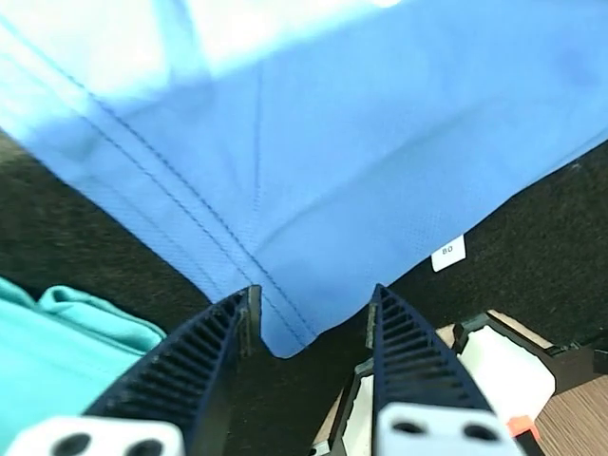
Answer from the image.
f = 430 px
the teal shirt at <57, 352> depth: 16.2 cm
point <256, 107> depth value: 13.3 cm
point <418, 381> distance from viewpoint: 8.6 cm
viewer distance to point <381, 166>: 14.4 cm
